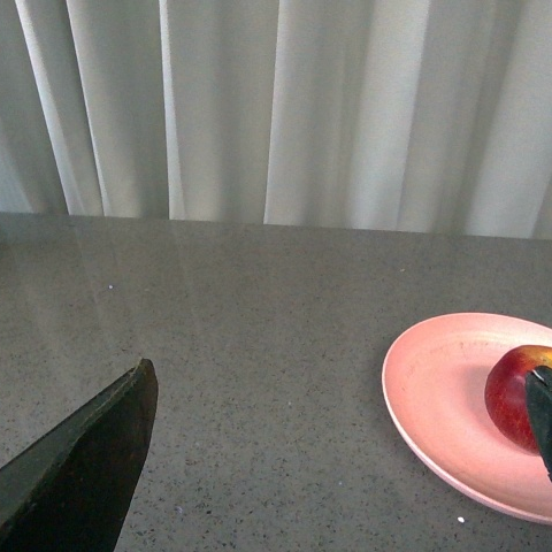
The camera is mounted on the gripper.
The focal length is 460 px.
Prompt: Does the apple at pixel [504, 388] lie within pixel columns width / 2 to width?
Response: yes

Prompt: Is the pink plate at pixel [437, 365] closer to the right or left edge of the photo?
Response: right

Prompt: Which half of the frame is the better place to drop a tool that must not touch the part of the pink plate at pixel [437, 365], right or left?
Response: left

